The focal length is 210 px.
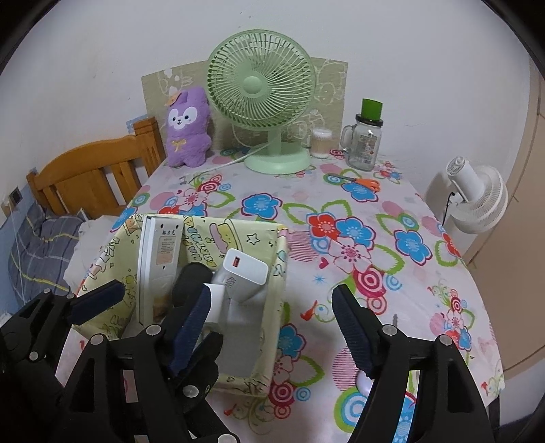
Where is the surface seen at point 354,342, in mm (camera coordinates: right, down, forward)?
(38, 49, 81)

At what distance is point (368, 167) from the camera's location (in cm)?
48.2

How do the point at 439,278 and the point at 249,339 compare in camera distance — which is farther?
the point at 439,278

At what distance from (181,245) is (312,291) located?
17.3cm

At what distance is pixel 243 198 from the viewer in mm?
409

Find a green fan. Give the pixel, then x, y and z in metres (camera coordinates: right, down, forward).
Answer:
[262, 91], at (-0.015, -0.250, 0.309)

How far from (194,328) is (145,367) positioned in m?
0.037

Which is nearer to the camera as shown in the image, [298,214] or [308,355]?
[308,355]

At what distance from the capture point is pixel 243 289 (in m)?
0.216

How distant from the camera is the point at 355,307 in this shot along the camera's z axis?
0.298 feet

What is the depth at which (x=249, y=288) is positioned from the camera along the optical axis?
21.3 centimetres

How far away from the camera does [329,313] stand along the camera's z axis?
9.36 inches

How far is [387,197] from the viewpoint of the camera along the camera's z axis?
41.2cm

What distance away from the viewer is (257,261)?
218 millimetres

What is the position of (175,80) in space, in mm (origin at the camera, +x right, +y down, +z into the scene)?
(-272, -437, 437)

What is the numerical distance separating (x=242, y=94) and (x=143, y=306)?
36.3cm

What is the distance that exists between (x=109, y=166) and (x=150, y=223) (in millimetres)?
690

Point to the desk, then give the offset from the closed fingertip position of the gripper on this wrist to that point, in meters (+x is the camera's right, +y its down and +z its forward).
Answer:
[402,272], offset (0.200, 0.023, 0.142)

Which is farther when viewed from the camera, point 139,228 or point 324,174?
point 324,174
